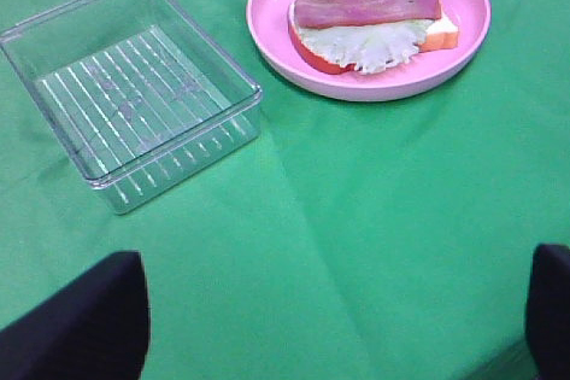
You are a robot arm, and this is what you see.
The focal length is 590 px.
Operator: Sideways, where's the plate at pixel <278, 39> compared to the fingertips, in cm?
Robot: 4.4 to the left
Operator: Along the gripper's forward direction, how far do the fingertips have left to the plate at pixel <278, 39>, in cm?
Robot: 41.9
